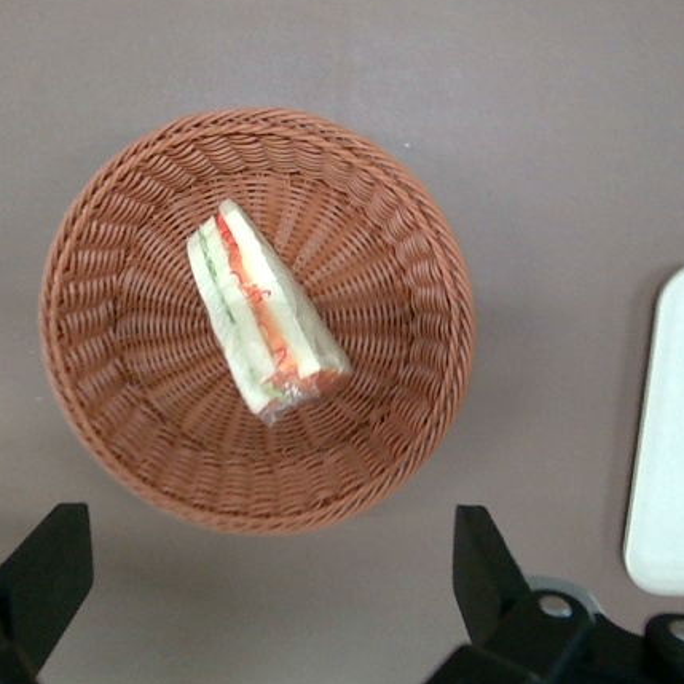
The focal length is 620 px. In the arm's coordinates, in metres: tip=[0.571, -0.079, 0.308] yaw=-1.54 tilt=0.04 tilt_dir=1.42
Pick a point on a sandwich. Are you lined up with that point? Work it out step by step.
Sandwich: at (263, 332)
Where the gripper would land: (311, 358)
Offset right in the picture ~ -0.028 m
Offset up in the picture ~ 0.012 m
Picture right, in the arm's axes = (cos(yaw), sin(yaw)) = (cos(-1.54), sin(-1.54)) = (0.031, -1.000)
Picture up, in the arm's axes = (-sin(yaw), cos(yaw)) = (1.000, 0.031)
Move = offset right * picture right + offset up * picture up = -0.028 * (0.031, -1.000) + 0.012 * (1.000, 0.031) = (0.011, 0.028) m
New position = tip + move = (0.571, -0.079) + (0.011, 0.028) = (0.582, -0.051) m
Distance to move = sqrt(0.011**2 + 0.028**2) = 0.030 m
Lined up (within 0.02 m)? 0.030 >= 0.02, so no
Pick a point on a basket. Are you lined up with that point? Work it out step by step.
Basket: at (114, 388)
Where the gripper would land: (311, 358)
Offset right in the picture ~ -0.151 m
Offset up in the picture ~ -0.045 m
Picture right, in the arm's axes = (cos(yaw), sin(yaw)) = (cos(-1.54), sin(-1.54)) = (0.031, -1.000)
Picture up, in the arm's axes = (-sin(yaw), cos(yaw)) = (1.000, 0.031)
Move = offset right * picture right + offset up * picture up = -0.151 * (0.031, -1.000) + (-0.045) * (1.000, 0.031) = (-0.050, 0.150) m
New position = tip + move = (0.571, -0.079) + (-0.050, 0.150) = (0.521, 0.071) m
Distance to move = sqrt((-0.050)**2 + 0.150**2) = 0.158 m
Lined up (within 0.02 m)? 0.158 >= 0.02, so no
